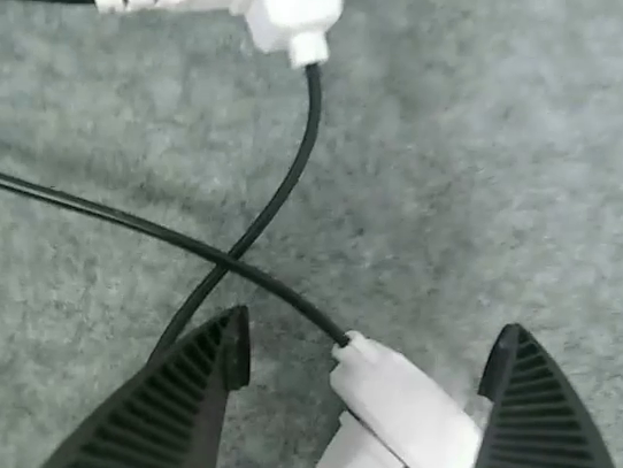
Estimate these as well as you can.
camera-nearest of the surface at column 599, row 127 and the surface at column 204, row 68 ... The surface at column 204, row 68
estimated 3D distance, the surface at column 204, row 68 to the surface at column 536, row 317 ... 14.2 cm
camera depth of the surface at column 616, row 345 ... 19.9 cm
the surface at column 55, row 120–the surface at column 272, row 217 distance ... 6.6 cm
